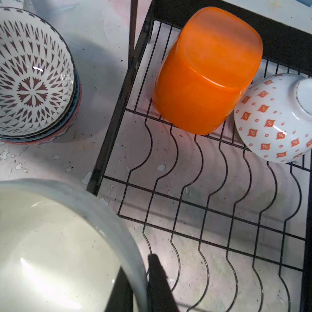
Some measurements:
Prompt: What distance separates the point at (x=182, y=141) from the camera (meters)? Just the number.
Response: 0.263

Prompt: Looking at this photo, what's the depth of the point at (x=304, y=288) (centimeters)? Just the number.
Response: 23.1

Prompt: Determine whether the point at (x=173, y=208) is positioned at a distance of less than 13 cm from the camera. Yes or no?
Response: No.

